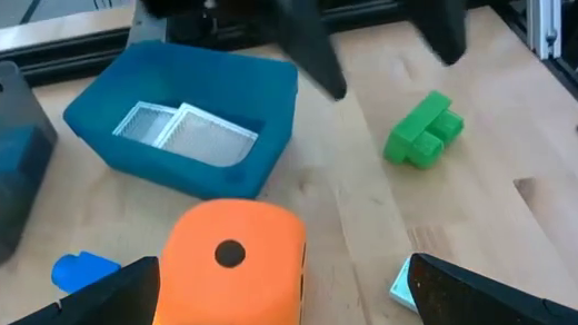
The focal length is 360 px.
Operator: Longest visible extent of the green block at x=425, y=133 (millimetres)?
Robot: It's about 62 millimetres long.
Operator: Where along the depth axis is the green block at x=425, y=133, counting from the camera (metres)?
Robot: 0.294 metres.
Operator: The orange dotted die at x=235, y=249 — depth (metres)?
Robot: It's 0.200 metres away.
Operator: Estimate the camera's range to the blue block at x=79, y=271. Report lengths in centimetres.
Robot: About 26.5 centimetres from the camera.
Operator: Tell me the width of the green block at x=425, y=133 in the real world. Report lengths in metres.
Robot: Just about 0.041 metres.
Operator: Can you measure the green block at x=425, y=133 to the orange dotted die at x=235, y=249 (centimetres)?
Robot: They're about 19.8 centimetres apart.
